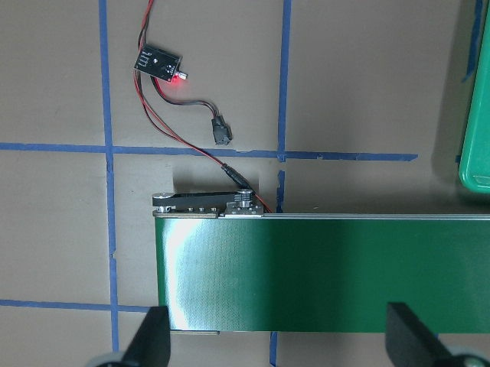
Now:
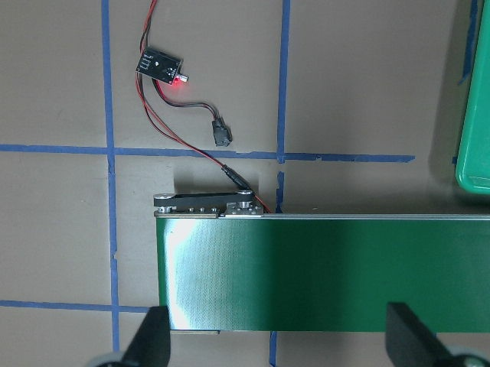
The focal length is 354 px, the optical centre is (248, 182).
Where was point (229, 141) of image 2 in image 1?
[229, 139]
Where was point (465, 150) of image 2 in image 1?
[469, 148]
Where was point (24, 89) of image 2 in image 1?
[21, 86]
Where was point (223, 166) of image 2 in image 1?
[223, 165]
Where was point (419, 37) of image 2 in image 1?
[422, 34]
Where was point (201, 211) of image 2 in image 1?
[201, 211]
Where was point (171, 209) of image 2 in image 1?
[170, 208]
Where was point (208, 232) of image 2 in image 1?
[208, 231]
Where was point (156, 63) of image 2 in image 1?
[155, 60]
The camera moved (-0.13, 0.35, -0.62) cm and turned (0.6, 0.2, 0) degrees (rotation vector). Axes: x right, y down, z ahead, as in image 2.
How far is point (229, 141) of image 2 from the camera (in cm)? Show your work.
In image 1: (229, 139)
Lens distortion: small
Corrected for the turn = (229, 139) rotated by (-0.6, -0.2, 0) degrees = (228, 143)
Parallax in y = 143 - 141 = 2 px, too small to triangulate
Depth ≈ 48.5 cm
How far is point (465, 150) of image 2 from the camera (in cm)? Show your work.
In image 1: (469, 148)
Lens distortion: small
Corrected for the turn = (469, 148) rotated by (-0.6, -0.2, 0) degrees = (467, 152)
Parallax in x = 467 - 465 = 2 px, too small to triangulate
Depth ≈ 46.2 cm
